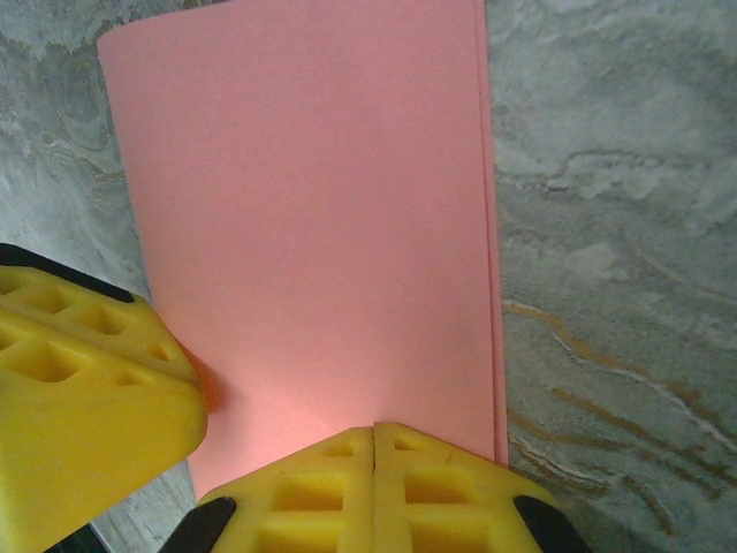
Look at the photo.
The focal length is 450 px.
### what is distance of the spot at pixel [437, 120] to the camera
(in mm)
It's 69 mm away.

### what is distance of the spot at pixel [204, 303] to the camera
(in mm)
It's 132 mm away.

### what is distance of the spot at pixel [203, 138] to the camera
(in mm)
It's 111 mm away.

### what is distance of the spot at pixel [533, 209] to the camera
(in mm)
It's 62 mm away.

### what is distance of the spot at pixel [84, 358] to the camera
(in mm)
It's 89 mm away.

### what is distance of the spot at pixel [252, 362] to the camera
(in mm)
It's 119 mm away.

